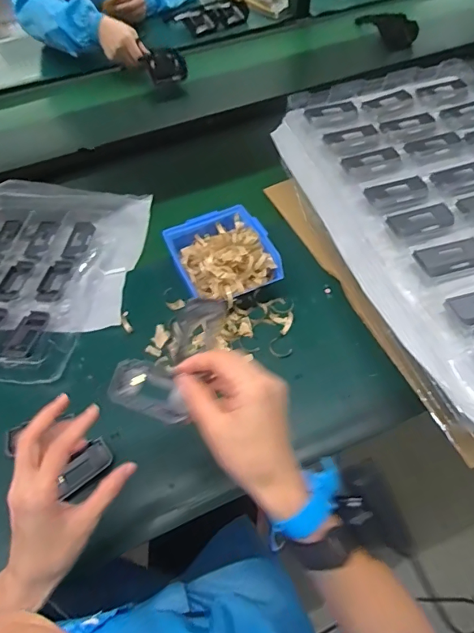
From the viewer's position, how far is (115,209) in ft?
2.406

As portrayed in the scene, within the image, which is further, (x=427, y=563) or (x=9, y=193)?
(x=427, y=563)

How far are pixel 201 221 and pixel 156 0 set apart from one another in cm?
94.9

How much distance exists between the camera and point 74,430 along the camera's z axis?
1.261ft

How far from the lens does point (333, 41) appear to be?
111.7cm

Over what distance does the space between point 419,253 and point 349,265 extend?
7.9 cm

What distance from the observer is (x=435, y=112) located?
64.0 centimetres

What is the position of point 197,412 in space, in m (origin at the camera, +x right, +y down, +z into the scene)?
(-0.032, 0.079, 0.372)

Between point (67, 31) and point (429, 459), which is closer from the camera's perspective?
point (67, 31)

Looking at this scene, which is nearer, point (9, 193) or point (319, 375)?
point (319, 375)

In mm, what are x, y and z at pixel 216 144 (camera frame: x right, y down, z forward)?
(-41, -343, 898)

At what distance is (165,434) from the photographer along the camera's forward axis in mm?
521

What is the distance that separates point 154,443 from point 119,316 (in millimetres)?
179

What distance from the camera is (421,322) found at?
1.532 ft

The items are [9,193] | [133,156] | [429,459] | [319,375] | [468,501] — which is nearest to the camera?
[319,375]

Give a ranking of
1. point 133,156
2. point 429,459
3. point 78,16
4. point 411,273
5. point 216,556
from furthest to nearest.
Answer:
point 429,459
point 78,16
point 133,156
point 216,556
point 411,273

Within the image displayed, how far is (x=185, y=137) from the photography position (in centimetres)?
90.0

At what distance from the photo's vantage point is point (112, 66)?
41.37 inches

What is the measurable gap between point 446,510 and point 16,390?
1.038m

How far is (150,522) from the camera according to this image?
1.498 feet

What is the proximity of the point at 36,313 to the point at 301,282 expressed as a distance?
0.363 m

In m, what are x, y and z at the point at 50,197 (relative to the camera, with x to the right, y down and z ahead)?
(-0.313, -0.200, 0.758)

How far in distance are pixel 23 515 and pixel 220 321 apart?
31.8cm
